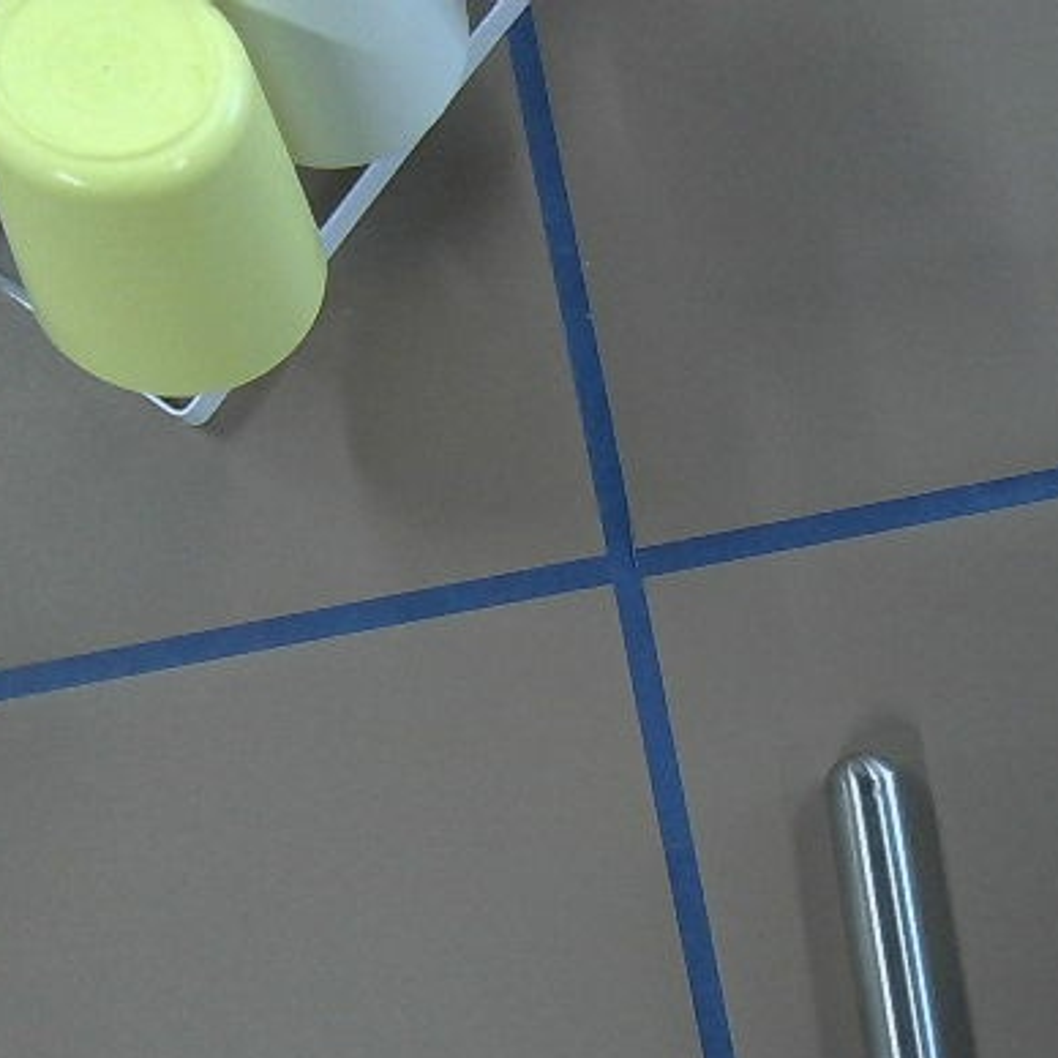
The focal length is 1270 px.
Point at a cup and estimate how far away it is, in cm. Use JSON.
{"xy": [364, 74], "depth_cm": 31.0}
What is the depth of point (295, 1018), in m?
0.405
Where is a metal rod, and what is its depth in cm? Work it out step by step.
Position in the image: (879, 860)
Edges: (868, 1039), (939, 1028)
Size in the image = √((939 − 868)² + (1039 − 1028)²) = 72 px
True size ≈ 2.2 cm
Depth = focal length × true size / size in the image = 1270 × 2.2 / 72 = 38.8 cm
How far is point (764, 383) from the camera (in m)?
0.416
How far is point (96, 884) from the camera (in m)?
0.406
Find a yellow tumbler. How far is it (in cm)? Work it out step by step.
Position in the image: (145, 189)
Edges: (5, 233), (276, 133)
Size in the image = √((276 − 5)² + (233 − 133)²) = 289 px
True size ≈ 6.4 cm
Depth = focal length × true size / size in the image = 1270 × 6.4 / 289 = 28.1 cm
